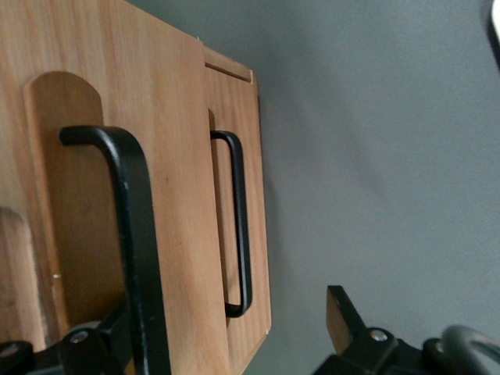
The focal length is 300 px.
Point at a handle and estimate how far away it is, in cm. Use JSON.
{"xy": [129, 235], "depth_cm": 11.5}
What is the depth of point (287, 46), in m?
0.348
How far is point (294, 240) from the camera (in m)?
0.379
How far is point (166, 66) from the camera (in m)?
0.191
